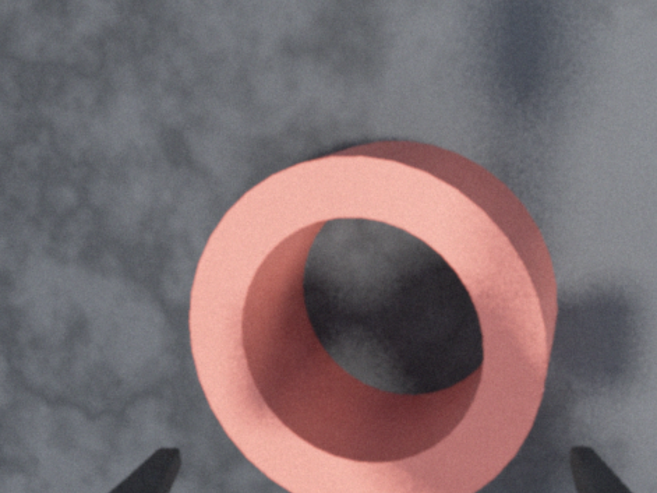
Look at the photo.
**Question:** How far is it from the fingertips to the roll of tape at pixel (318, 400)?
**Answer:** 104 mm

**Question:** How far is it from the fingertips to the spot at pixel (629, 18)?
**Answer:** 155 mm

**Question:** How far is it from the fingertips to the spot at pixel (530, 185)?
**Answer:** 121 mm

